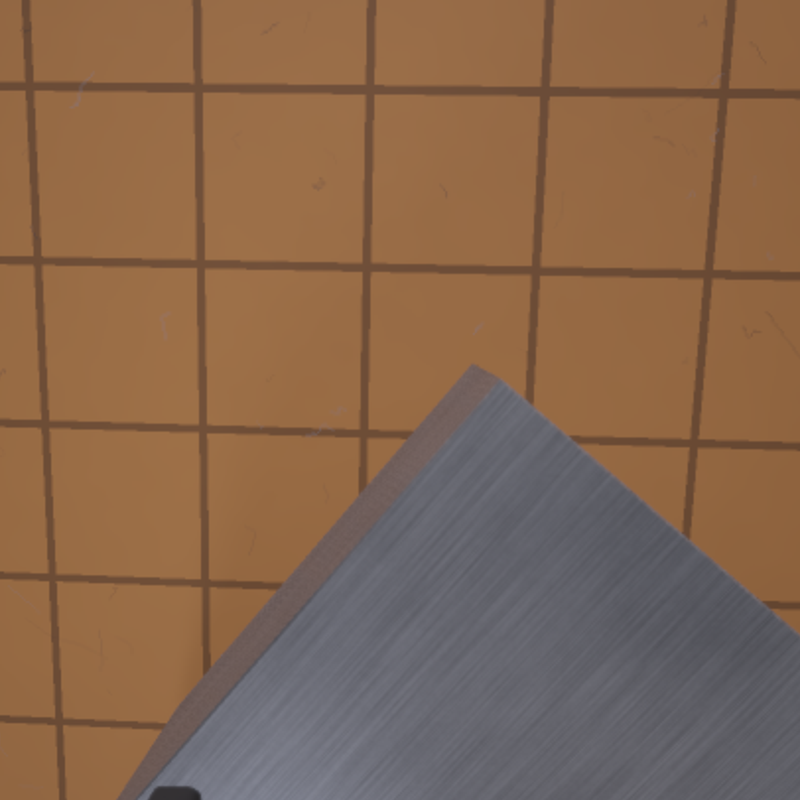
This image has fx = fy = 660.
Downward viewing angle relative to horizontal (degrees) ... 84 deg
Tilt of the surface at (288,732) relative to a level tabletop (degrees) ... 0 deg
